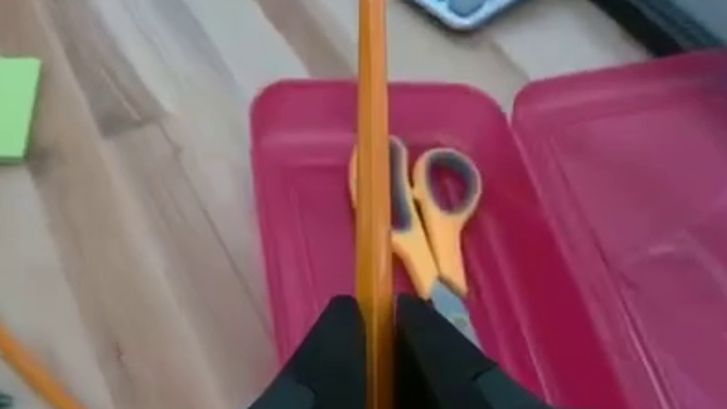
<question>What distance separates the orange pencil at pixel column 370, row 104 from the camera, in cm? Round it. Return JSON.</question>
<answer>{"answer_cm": 13}</answer>
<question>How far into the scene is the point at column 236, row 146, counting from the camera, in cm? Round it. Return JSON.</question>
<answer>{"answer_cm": 34}</answer>
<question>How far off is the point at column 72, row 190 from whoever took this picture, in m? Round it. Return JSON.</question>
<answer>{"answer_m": 0.30}</answer>
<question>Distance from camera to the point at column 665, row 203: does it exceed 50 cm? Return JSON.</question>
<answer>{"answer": false}</answer>
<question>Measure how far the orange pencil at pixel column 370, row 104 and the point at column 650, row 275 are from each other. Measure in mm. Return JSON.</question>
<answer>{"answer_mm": 235}</answer>
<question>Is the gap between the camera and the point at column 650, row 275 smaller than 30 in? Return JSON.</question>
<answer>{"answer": true}</answer>
